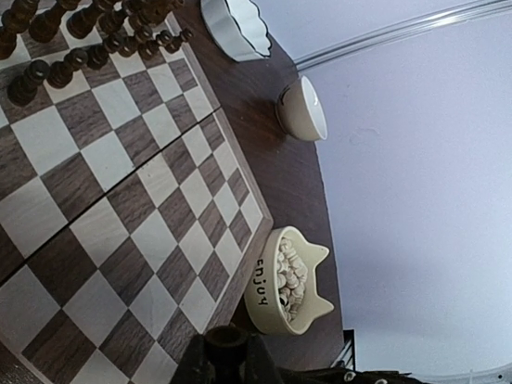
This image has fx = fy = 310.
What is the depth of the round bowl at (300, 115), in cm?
51.0
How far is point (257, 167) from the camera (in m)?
0.407
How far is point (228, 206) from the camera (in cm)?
27.8
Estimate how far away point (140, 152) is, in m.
0.200
